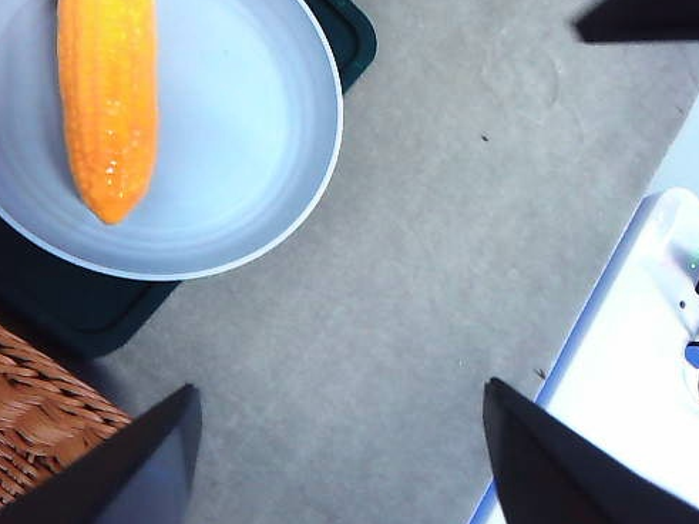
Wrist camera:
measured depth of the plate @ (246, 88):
0.380 meters
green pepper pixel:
not found
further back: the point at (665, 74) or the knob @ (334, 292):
not in frame
